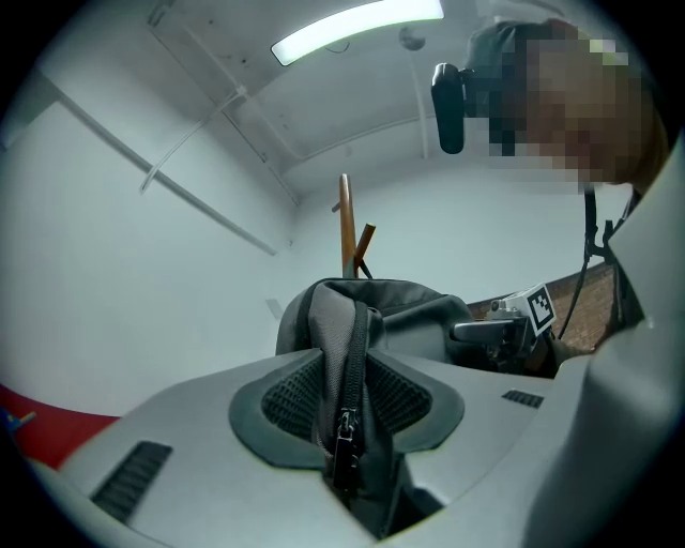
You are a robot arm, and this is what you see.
Find the depth of the bag at x=344, y=343.
1) 49 mm 2) 462 mm 3) 219 mm 4) 103 mm
-> 4
Identify the one closer to the camera: the surface at x=275, y=328 or the rack at x=346, y=226.
1) the surface at x=275, y=328 2) the rack at x=346, y=226
-> 2
How far into the scene is the surface at x=297, y=283, counting from the camera?
1) 1496 mm 2) 2122 mm
-> 1
what depth is the surface at x=476, y=305 at
1) 560 mm 2) 960 mm
-> 2
which is deeper the surface at x=279, y=279 or the surface at x=478, y=274
1) the surface at x=478, y=274 2) the surface at x=279, y=279
-> 2
please estimate depth for the surface at x=487, y=265
1) 1816 mm 2) 922 mm
-> 2
Find the depth of the surface at x=206, y=188.
1) 467 mm 2) 1428 mm 3) 816 mm 4) 2498 mm
-> 3
